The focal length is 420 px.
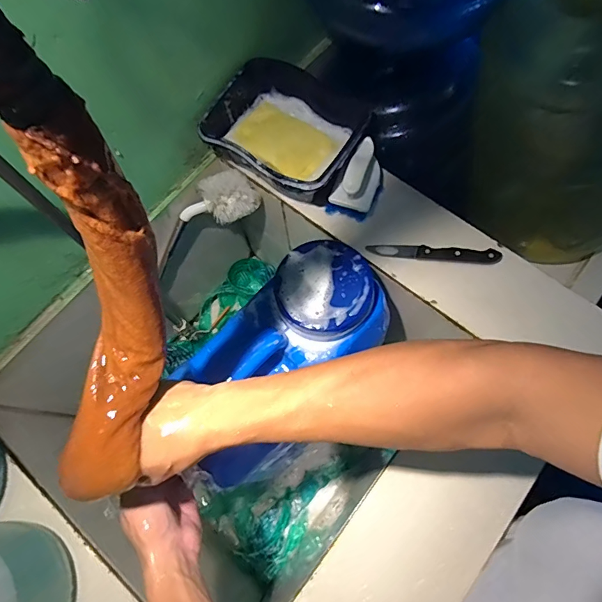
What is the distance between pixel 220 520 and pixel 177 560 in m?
0.447

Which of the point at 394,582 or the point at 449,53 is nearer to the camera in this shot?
the point at 394,582

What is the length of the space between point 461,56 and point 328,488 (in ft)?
2.503

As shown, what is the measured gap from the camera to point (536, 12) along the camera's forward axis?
19.11 inches

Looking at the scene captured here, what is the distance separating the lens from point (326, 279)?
0.511 meters

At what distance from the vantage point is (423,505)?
1.630 ft

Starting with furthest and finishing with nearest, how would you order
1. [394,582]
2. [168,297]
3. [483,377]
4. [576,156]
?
1. [168,297]
2. [576,156]
3. [394,582]
4. [483,377]

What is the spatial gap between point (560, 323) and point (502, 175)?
26.1 cm

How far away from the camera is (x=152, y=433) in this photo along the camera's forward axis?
0.324 meters

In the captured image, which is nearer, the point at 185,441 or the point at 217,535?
the point at 185,441

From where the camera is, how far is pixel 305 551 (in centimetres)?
78.6

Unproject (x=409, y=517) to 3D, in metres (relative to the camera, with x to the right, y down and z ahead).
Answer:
(0.127, 0.254, 0.495)

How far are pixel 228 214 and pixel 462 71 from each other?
40.0 cm

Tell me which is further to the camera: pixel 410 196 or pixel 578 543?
pixel 410 196

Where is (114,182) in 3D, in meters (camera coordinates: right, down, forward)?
(-0.091, -0.057, 0.205)

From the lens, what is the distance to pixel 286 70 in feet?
2.005

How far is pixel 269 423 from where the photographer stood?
312 mm

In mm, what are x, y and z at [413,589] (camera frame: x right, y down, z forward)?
(125, 321, 471)

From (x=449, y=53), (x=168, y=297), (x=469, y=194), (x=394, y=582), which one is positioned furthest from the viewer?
(x=168, y=297)

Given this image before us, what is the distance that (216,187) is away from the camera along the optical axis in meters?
0.638

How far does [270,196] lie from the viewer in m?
0.654

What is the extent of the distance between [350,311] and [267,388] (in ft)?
0.648

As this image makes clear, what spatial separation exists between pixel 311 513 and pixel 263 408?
1.941 ft
